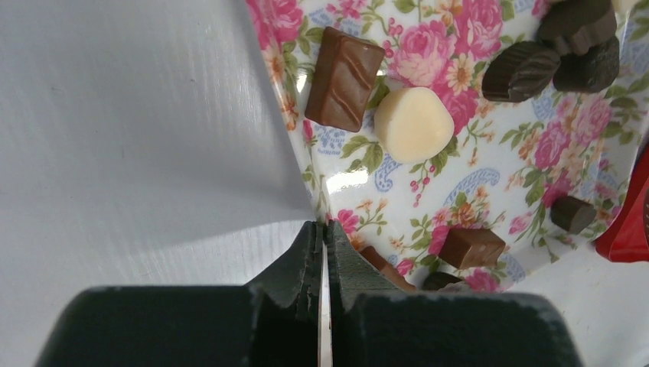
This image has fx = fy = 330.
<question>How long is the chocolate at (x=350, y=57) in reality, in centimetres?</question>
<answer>3.4 cm</answer>
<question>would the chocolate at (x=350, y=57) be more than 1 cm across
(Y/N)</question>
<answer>Y</answer>
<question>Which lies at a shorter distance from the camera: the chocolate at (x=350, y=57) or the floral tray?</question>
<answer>the chocolate</answer>
